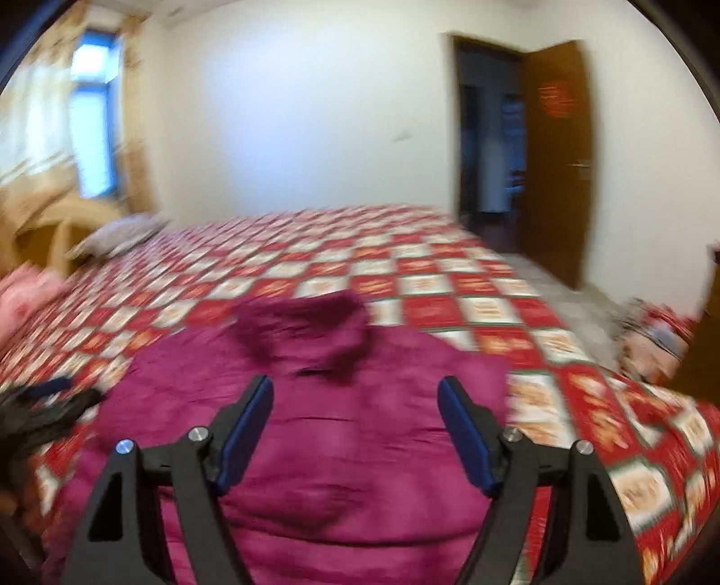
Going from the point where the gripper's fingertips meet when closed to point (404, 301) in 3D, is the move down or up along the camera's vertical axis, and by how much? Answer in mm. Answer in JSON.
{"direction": "up", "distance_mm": 47}

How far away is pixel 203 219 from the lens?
81.43 inches

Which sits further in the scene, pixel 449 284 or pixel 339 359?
pixel 449 284

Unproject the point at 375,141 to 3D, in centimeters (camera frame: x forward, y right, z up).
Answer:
(185.9, 19.2, 128.0)

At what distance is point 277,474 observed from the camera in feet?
0.581

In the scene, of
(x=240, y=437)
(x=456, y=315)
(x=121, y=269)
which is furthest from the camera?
(x=121, y=269)

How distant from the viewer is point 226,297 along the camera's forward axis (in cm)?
51.6

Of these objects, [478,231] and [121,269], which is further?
[478,231]

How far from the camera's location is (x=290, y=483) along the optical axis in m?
0.170

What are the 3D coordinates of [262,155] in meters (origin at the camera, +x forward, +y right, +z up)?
(1.855, -0.698, 1.185)

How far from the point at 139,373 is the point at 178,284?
15.50 inches

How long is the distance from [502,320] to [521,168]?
2.486 metres

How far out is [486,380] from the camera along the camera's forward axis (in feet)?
0.792

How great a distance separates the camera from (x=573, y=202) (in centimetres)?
146.1

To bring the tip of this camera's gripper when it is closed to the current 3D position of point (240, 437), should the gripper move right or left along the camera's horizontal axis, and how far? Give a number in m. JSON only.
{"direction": "left", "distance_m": 0.035}

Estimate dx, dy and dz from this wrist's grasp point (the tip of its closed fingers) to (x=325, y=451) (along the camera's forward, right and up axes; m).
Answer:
(0.072, -0.022, -0.080)

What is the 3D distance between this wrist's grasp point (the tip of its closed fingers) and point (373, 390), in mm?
151

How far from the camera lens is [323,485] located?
17.0cm

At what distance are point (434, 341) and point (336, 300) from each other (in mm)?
131

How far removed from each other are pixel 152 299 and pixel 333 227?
648 millimetres

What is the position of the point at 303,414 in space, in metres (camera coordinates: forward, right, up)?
(0.246, -0.045, -0.102)

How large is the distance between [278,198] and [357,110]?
0.946m

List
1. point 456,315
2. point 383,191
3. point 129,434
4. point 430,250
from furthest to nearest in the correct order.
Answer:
1. point 383,191
2. point 430,250
3. point 456,315
4. point 129,434

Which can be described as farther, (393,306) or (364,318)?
(393,306)

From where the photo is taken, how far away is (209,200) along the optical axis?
198.6 cm

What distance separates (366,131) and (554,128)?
1.548 m

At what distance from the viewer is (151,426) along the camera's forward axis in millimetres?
219
